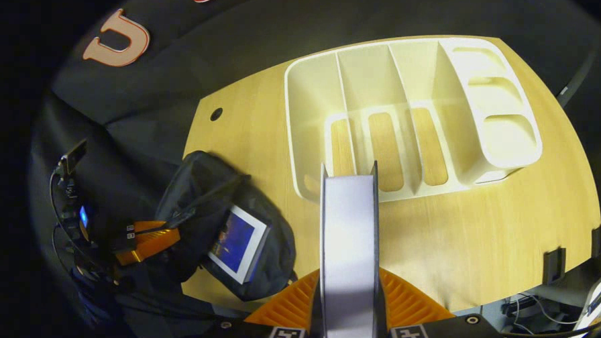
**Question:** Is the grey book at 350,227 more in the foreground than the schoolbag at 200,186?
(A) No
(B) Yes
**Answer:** (B)

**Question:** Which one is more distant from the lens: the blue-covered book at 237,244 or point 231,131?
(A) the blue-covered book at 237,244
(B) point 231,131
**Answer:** (B)

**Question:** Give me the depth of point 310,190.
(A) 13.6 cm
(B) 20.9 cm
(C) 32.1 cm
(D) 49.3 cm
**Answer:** (C)

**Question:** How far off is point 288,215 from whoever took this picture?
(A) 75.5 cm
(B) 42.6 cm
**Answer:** (B)

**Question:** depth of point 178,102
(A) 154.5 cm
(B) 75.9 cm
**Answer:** (B)

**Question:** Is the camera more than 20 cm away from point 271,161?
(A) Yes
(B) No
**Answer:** (A)

